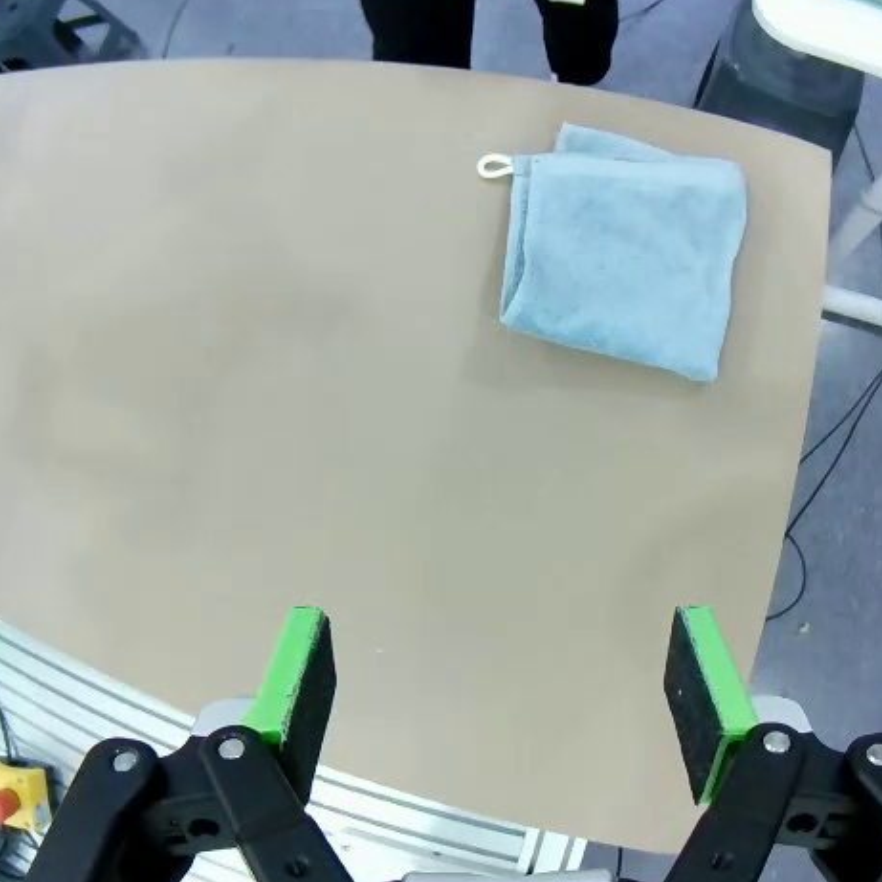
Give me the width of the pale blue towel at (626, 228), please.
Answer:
0.173 metres
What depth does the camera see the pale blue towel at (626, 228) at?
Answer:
0.501 metres
